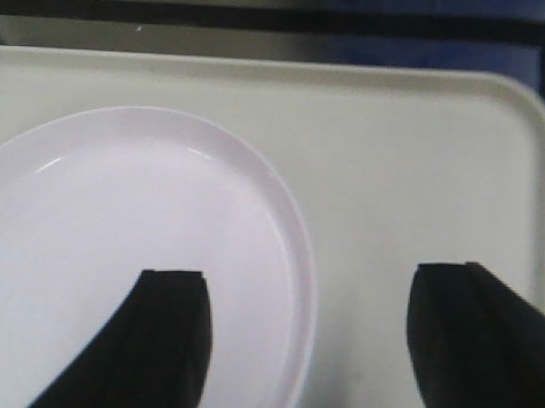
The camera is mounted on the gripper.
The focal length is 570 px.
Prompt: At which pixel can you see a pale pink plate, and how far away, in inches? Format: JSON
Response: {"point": [116, 234], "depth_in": 10.4}

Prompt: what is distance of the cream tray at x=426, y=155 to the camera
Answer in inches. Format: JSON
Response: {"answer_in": 9.9}

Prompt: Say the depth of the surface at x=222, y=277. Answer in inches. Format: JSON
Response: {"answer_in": 9.6}

